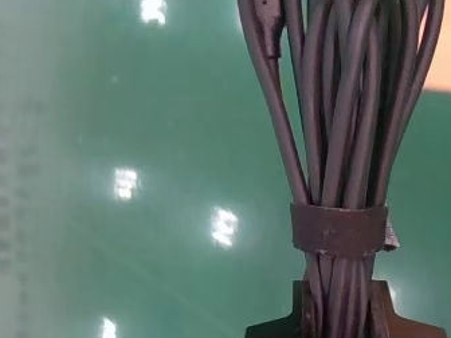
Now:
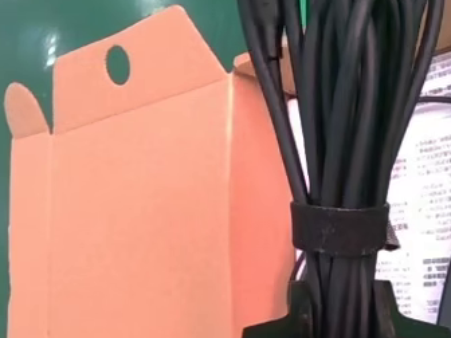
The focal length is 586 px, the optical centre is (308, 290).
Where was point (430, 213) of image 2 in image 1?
out of view
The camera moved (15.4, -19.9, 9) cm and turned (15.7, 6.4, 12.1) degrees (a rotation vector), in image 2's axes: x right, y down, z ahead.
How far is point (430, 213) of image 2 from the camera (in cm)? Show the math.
Same point in image 1: out of view, so can't triangulate
Depth by eye ≈ 28.1 cm
